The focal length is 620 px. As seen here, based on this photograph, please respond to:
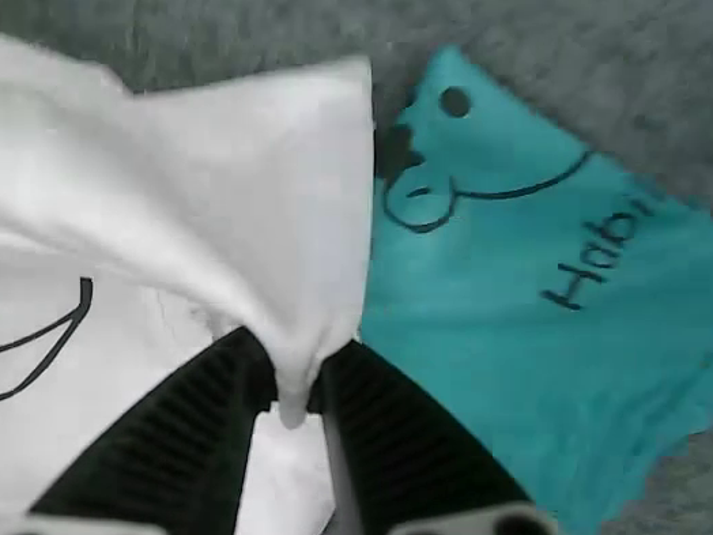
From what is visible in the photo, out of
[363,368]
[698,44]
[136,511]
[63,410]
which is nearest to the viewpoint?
[136,511]

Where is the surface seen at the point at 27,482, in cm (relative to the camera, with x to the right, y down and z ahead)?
(-11.2, 7.3, 20.9)

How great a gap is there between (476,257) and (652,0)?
11.9 centimetres

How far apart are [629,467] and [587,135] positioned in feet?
0.432

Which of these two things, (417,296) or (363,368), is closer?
(363,368)

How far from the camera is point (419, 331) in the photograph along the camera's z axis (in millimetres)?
232

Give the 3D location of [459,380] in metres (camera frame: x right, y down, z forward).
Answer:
(0.039, 0.043, 0.239)

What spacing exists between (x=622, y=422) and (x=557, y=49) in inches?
5.76

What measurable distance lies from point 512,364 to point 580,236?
0.177ft

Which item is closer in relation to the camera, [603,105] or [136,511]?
[136,511]

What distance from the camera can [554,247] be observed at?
231mm

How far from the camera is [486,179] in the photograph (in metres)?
0.225

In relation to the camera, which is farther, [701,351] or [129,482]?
[701,351]

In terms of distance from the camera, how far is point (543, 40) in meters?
0.236

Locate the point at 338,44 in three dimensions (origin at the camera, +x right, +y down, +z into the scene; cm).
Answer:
(-0.7, -8.2, 22.6)

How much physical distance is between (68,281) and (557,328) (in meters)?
0.175

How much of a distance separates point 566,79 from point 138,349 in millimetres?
187

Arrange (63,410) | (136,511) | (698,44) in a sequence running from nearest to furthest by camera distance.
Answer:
1. (136,511)
2. (63,410)
3. (698,44)

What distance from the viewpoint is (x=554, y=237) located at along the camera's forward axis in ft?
0.758

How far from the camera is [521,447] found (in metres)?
0.249

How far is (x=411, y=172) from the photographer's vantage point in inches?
8.79

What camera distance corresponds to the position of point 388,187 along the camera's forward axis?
0.736 feet

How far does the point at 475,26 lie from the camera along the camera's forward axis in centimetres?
23.1
